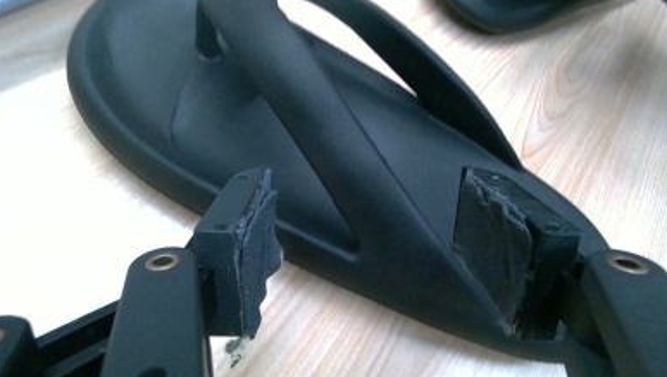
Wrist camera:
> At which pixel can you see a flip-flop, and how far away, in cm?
(x=326, y=145), 13.5 centimeters
